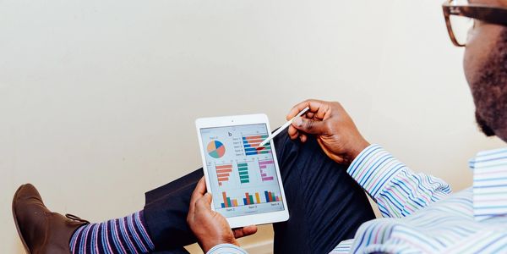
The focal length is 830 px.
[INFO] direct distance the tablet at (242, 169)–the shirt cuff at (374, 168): 24 centimetres
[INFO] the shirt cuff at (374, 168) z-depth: 147 centimetres
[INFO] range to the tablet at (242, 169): 150 centimetres
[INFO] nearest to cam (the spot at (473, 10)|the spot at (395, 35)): the spot at (473, 10)
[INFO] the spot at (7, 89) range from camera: 163 centimetres
